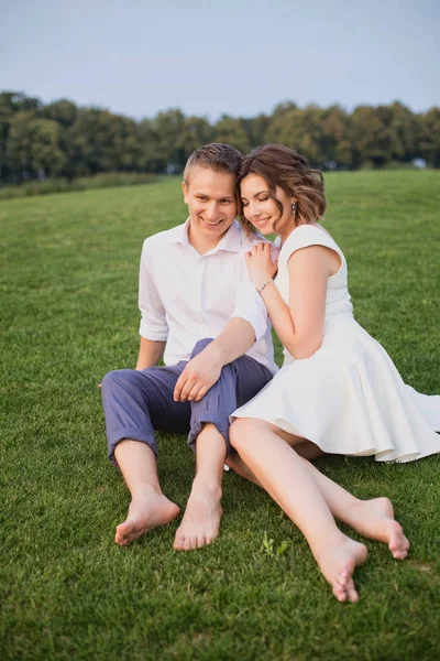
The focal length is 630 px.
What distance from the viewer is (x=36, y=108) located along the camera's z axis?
211 feet

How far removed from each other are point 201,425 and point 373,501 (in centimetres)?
86

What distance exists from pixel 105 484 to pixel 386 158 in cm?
6177

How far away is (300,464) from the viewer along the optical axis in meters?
2.76

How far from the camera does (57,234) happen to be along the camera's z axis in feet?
44.2

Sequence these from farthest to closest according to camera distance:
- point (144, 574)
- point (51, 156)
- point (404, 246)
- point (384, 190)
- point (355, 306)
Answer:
point (51, 156) > point (384, 190) > point (404, 246) > point (355, 306) > point (144, 574)

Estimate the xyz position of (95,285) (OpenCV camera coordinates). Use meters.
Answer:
(-1.69, -0.60, 8.55)

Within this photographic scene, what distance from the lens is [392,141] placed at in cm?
5959

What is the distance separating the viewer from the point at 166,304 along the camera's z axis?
393 centimetres

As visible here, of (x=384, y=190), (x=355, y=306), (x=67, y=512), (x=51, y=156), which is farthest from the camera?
(x=51, y=156)

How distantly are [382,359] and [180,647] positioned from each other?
183cm

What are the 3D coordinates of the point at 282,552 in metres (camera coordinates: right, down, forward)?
(0.26, 0.92, 2.62)

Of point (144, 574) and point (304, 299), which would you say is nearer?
point (144, 574)

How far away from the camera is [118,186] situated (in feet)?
111

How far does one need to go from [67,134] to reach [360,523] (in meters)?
64.0

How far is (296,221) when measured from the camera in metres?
3.66

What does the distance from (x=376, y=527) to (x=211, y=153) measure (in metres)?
2.15

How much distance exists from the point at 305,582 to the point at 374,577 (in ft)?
0.87

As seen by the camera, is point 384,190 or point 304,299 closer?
point 304,299

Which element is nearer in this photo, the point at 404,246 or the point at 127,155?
the point at 404,246

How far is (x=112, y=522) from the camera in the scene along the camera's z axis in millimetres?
2930

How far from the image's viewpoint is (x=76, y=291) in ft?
27.1

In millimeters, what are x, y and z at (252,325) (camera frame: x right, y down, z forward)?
(177, -27, 3436)
